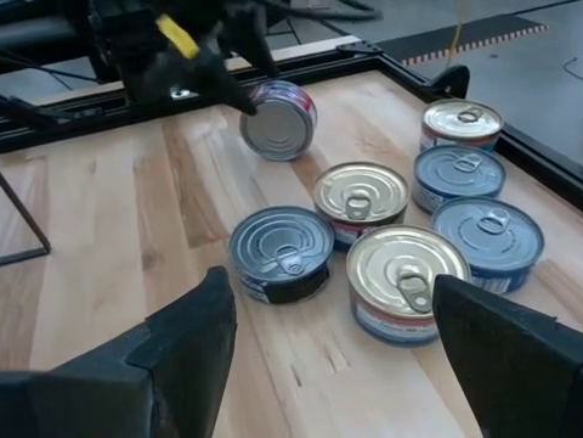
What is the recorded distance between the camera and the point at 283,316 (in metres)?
0.306

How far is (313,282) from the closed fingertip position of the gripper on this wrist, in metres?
0.200

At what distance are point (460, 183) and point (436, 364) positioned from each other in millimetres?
175

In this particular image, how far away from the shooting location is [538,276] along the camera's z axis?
31.3 cm

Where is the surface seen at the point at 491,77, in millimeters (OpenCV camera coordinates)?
(1332, -943, 2576)

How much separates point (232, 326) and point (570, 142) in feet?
7.832

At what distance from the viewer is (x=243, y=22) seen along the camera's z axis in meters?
0.408

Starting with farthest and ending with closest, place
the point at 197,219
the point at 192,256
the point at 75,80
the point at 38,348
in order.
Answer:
the point at 75,80, the point at 197,219, the point at 192,256, the point at 38,348

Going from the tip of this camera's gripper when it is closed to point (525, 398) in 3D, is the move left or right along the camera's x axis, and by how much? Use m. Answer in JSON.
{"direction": "right", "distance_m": 0.028}

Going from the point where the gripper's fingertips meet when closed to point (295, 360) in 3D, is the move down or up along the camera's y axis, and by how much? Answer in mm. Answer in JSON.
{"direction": "down", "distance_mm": 81}

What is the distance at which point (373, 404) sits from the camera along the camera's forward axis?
0.820ft

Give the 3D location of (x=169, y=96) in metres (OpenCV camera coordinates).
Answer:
(-0.179, -0.180, 0.583)

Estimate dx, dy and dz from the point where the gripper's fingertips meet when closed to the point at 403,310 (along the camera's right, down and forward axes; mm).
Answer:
(60, 41, 147)

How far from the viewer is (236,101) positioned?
1.289 ft

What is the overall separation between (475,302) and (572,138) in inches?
95.22

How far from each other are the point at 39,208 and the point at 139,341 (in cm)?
45.0

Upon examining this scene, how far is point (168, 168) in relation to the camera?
479 millimetres

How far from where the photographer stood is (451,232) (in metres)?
0.316

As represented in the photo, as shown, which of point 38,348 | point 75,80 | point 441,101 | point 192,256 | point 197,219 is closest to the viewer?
point 38,348

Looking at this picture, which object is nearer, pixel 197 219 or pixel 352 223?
pixel 352 223

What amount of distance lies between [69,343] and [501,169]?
0.403m

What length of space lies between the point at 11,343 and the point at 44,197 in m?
0.199

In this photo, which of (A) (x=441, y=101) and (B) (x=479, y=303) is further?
(A) (x=441, y=101)

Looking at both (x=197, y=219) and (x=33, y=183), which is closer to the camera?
(x=197, y=219)

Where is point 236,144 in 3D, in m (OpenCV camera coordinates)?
(-0.071, -0.096, 0.508)

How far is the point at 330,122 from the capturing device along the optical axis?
53.2 centimetres

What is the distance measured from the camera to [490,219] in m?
0.323
